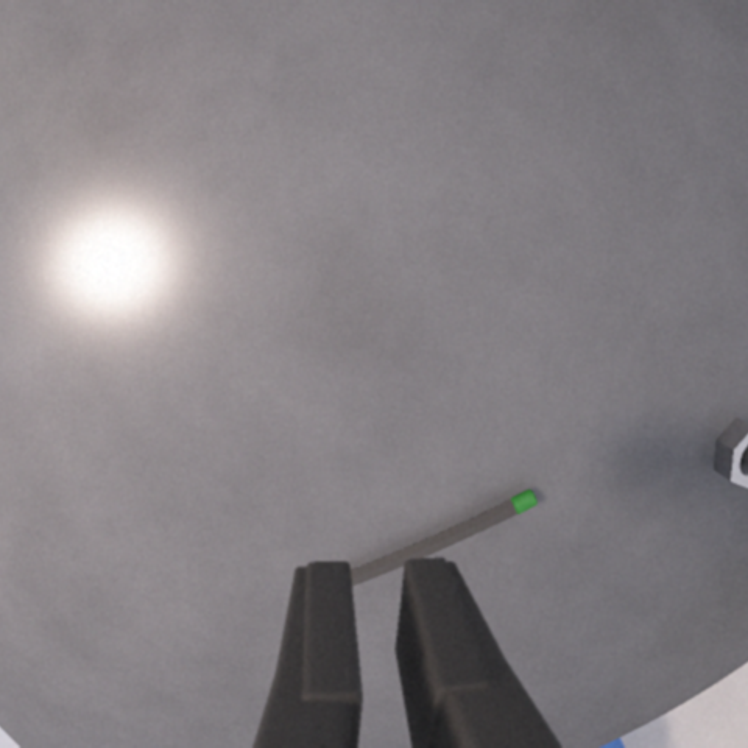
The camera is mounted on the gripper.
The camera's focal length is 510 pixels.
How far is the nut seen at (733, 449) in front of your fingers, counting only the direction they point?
5 in.
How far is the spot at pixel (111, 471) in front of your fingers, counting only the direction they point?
7 in.
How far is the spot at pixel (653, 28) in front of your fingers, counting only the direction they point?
7 in.
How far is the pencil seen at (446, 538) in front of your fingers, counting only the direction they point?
6 in.
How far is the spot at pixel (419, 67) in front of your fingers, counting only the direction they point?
7 in.
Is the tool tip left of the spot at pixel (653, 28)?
Yes.
